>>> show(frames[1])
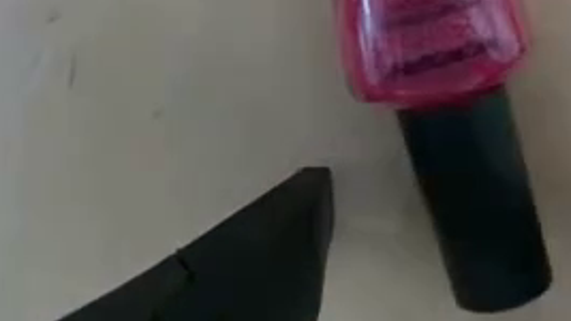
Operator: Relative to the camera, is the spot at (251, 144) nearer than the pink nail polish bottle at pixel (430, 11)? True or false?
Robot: False
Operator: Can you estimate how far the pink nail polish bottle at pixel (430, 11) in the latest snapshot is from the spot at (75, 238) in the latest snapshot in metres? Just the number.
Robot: 0.066
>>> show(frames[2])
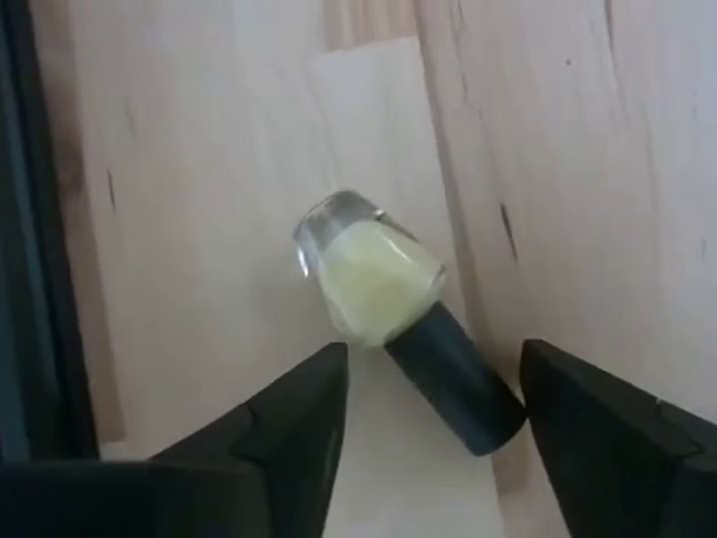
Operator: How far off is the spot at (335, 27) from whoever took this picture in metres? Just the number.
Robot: 0.114
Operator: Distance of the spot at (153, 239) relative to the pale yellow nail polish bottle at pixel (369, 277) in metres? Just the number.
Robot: 0.058
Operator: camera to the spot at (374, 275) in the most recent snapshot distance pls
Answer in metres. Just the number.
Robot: 0.092
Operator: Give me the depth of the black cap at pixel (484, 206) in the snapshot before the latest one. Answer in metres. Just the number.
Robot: 0.095
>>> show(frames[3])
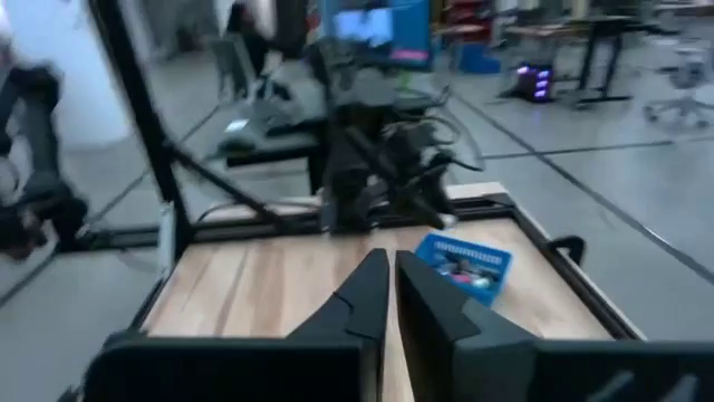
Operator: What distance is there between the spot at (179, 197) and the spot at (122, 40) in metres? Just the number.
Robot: 0.295
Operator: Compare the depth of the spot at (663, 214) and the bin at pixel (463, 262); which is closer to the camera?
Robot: bin at pixel (463, 262)
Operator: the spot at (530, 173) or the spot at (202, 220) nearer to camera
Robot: spot at (202, 220)
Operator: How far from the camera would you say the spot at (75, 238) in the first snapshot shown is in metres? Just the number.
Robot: 0.116
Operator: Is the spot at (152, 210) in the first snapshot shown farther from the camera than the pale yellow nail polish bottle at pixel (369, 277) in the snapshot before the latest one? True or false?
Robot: True
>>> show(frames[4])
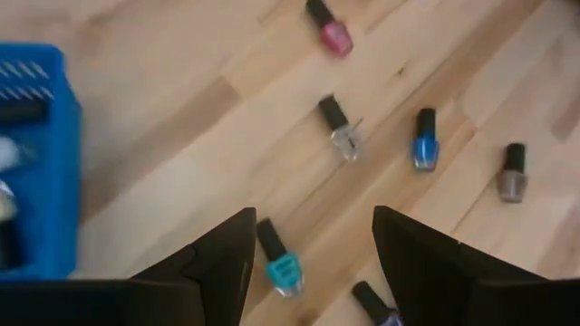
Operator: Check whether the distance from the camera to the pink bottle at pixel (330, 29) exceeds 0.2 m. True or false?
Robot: True
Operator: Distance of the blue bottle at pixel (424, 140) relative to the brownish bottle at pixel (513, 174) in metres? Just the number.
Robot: 0.107
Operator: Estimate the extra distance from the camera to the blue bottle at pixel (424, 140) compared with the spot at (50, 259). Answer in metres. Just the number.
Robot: 0.116
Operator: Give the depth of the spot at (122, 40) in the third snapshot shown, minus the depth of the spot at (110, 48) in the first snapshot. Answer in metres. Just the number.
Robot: 0.484
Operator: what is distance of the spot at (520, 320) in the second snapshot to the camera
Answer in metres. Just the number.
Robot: 0.105
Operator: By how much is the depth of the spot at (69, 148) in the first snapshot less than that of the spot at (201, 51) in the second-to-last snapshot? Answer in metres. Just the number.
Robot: 5.356
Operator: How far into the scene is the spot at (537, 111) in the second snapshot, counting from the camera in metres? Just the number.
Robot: 0.106
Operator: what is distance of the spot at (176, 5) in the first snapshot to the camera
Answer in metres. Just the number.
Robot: 0.105
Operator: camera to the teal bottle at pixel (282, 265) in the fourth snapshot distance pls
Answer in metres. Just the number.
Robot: 0.225
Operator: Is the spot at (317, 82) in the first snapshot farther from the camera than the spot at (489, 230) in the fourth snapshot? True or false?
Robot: False
